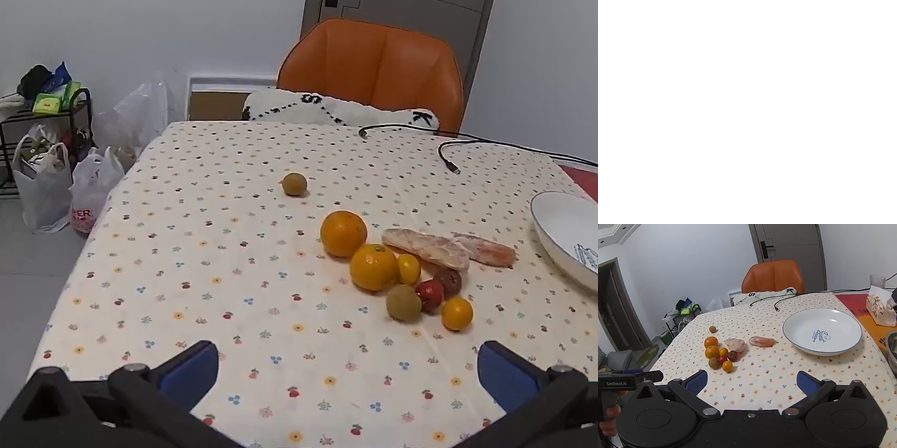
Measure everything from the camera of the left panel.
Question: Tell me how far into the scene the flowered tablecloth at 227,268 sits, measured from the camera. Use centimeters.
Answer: 32.0 cm or so.

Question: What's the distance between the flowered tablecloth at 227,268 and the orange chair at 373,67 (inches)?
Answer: approx 33.1 in

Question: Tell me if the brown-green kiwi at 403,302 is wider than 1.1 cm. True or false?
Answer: true

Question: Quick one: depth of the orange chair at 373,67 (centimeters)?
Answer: I'd say 97.2 cm.

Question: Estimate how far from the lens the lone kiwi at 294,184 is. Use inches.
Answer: It's roughly 16.6 in from the lens.

